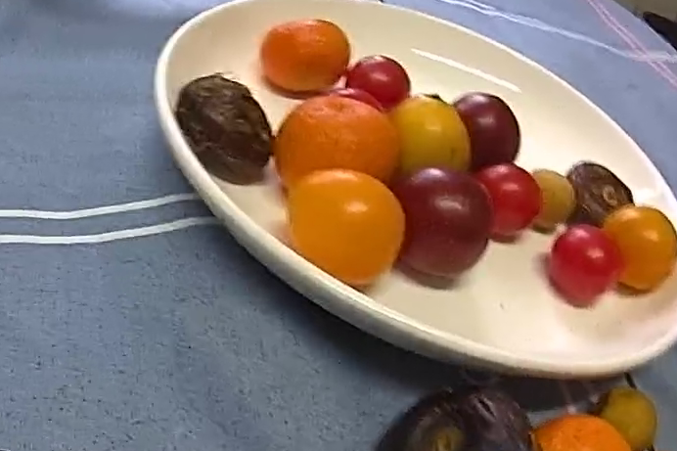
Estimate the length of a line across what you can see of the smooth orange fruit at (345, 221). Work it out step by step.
Physical span ≈ 3.9 cm
Edge pixels: (288, 189), (397, 251)
Span in the image = √((397 - 288)² + (251 - 189)²) = 125 px
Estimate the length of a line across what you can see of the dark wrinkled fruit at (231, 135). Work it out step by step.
Physical span ≈ 4.3 cm
Edge pixels: (194, 80), (260, 177)
Span in the image = √((260 - 194)² + (177 - 80)²) = 117 px
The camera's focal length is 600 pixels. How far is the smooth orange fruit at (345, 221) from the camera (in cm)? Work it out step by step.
Depth = focal length × physical span / span in the image = 600 × 3.9 / 125 = 18.7 cm
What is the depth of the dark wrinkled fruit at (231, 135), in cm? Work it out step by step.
Depth = focal length × physical span / span in the image = 600 × 4.3 / 117 = 22.1 cm
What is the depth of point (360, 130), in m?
0.202
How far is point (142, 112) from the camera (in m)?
0.255
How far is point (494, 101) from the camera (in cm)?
24.0
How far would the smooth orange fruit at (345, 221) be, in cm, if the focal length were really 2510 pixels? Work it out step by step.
Depth = focal length × physical span / span in the image = 2510 × 3.9 / 125 = 78.3 cm
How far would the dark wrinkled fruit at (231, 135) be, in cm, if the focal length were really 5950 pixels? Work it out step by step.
Depth = focal length × physical span / span in the image = 5950 × 4.3 / 117 = 218.7 cm
